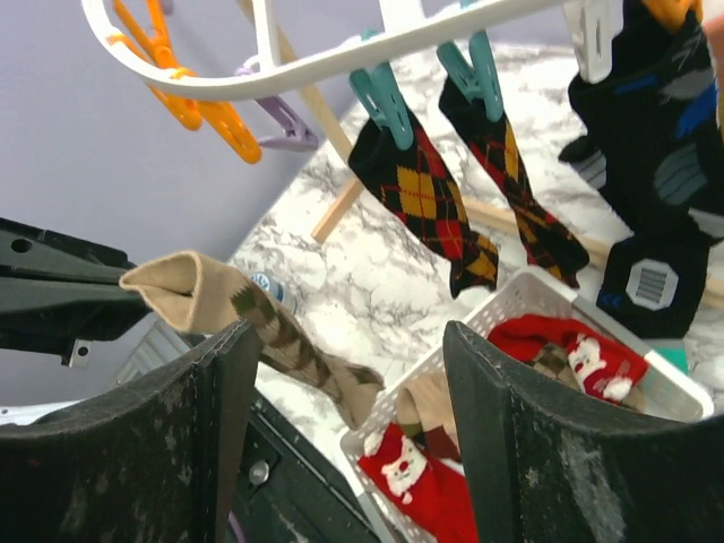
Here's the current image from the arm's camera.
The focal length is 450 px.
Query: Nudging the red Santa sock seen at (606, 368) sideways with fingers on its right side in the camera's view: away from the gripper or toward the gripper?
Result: Toward the gripper
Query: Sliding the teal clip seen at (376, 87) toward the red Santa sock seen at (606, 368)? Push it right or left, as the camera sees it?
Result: Right
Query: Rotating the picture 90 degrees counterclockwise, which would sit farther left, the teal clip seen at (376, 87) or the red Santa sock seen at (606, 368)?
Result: The teal clip
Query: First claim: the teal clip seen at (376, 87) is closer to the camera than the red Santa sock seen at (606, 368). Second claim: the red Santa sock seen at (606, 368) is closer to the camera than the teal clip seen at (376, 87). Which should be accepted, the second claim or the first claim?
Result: The first claim
